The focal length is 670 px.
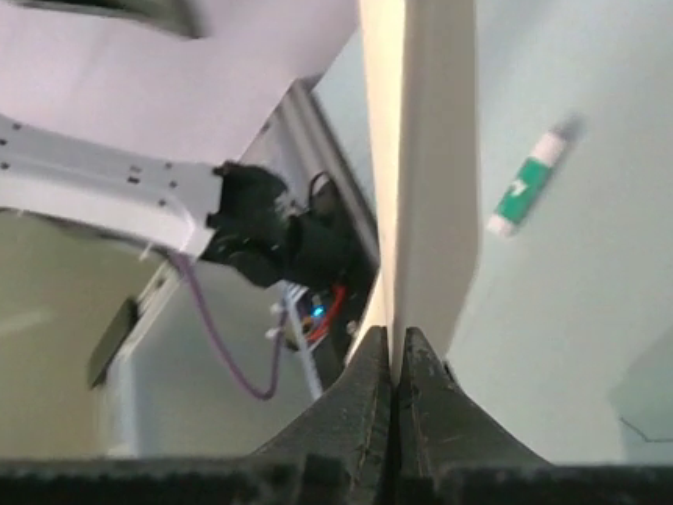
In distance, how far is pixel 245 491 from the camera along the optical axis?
0.034 m

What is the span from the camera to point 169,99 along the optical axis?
0.843 metres

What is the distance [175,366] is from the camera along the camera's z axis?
89.6 centimetres

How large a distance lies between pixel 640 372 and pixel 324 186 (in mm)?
406

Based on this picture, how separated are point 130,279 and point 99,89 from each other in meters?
0.430

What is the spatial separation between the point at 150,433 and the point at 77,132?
0.390 m

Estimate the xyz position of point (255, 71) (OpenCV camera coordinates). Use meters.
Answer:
(-0.098, -0.224, 0.844)

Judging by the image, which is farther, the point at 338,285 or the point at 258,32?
the point at 258,32

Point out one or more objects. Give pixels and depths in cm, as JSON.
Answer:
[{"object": "letter", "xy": [425, 146], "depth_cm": 14.7}]

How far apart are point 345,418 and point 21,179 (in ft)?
1.514

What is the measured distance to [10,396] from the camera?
135.5 centimetres

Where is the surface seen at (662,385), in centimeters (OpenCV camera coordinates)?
(18.6, 7.6, 36.6)

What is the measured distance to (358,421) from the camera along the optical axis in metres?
0.089

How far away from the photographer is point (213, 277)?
2.879 feet

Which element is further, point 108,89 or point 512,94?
point 108,89

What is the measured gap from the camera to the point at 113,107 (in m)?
0.832

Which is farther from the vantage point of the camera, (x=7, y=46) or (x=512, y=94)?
(x=7, y=46)

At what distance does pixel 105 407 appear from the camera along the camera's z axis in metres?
1.028
